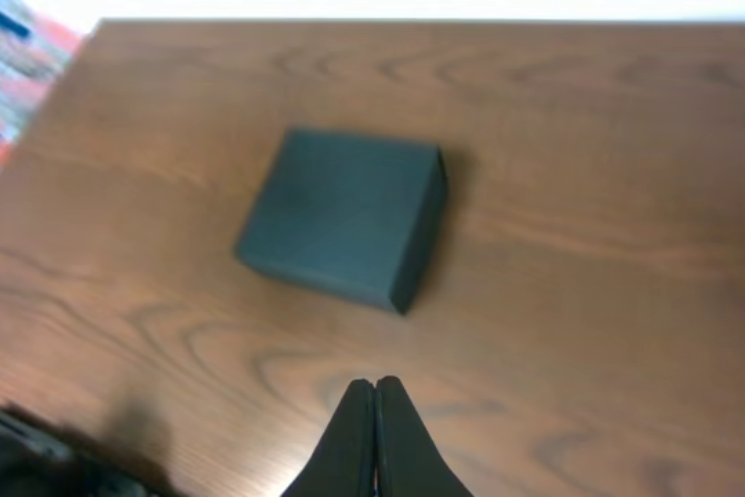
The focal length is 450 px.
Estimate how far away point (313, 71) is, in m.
0.726
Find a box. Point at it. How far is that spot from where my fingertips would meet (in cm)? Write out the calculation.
Where the fingertips would meet: at (367, 410), depth ≈ 9.5 cm
Box: at (340, 229), depth ≈ 49.0 cm
Ahead = object depth - fingertip depth = 49.0 - 9.5 = 39.5 cm
Right of the fingertips ≈ -3.1 cm
Down from the fingertips ≈ -5.3 cm
Straight-line distance = √(ahead² + right² + down²) = √(39.5² + (-3.1)² + (-5.3)²) = 40.0 cm
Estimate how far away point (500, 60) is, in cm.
63.1
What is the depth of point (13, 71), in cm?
105.3
